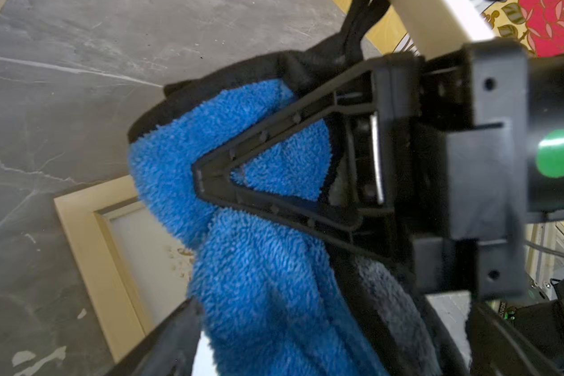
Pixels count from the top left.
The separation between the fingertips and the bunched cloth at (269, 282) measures 0.02m.
